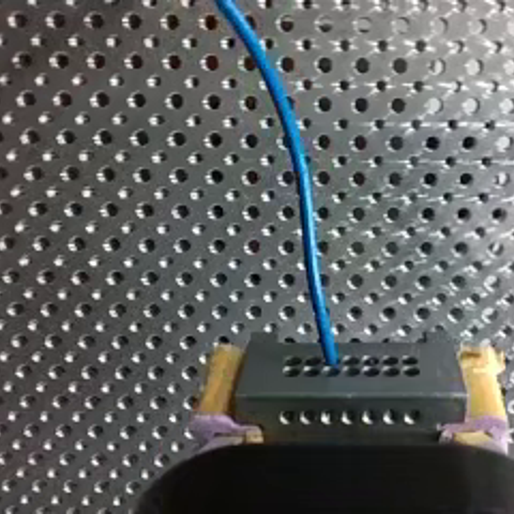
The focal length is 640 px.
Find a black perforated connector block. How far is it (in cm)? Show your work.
Position in the image: (382, 399)
Edges: (238, 386), (463, 386)
Apparent span = 463 - 238 = 225 px
Actual span ≈ 3.8 cm
Distance from the camera = focal length · actual span / apparent span = 640 · 3.8 / 225 = 10.8 cm
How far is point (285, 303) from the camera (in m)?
0.364
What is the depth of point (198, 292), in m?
0.362
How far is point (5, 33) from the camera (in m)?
0.328
